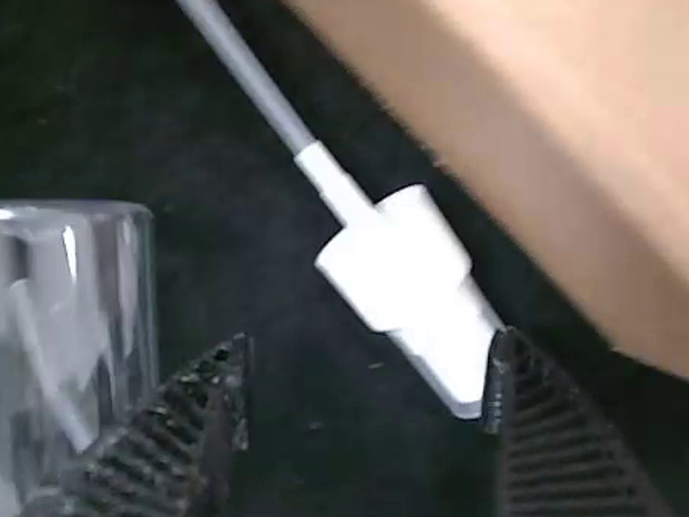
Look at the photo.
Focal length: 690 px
1. Give me the range from the camera to the surface at (319, 155). I need it in inches. A rough figure will do.
5
2. What's the 3D distance the surface at (299, 98) to the surface at (312, 444) in inches? A rough figure will do.
3
3. For this image, determine the depth of the surface at (312, 444). I need it in inches. A rough figure will do.
5
4. Could you estimate how far the surface at (327, 387) is from the camera in inches? A rough figure will do.
5
